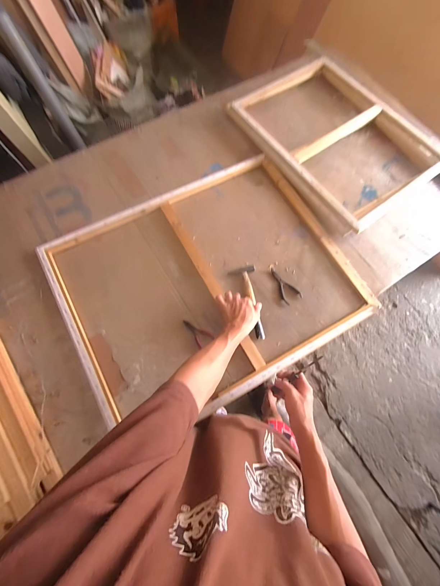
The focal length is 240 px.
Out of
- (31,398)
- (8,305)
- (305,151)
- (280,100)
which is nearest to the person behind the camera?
(31,398)

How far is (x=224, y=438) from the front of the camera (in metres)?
0.411

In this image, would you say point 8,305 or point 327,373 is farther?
point 327,373

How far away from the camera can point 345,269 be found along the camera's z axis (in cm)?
70.1

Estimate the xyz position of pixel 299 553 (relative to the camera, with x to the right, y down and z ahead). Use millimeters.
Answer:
(79, 259, 240)

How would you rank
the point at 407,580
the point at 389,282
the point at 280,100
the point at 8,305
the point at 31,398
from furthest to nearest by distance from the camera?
the point at 407,580 → the point at 280,100 → the point at 389,282 → the point at 8,305 → the point at 31,398

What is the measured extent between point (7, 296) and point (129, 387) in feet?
1.357

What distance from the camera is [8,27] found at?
0.920 metres

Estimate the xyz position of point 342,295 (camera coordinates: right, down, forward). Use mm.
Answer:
(349, 8, 694)

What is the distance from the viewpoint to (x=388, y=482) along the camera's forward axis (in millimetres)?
1216

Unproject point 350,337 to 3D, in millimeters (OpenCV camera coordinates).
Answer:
(790, 271, 1471)

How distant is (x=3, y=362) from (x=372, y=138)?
1325 millimetres

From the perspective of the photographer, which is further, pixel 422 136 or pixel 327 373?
pixel 327 373

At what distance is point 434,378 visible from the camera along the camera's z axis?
1.400 m

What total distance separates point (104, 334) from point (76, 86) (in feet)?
4.283

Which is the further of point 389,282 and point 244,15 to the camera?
point 244,15

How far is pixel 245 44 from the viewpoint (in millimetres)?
1781

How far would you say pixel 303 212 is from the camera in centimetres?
75.4

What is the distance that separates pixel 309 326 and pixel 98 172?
2.683 ft

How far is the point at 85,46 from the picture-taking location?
1.178 metres

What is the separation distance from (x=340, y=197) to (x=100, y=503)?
0.913 metres

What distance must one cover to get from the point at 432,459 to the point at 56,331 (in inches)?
73.02

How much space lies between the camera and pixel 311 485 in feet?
1.328
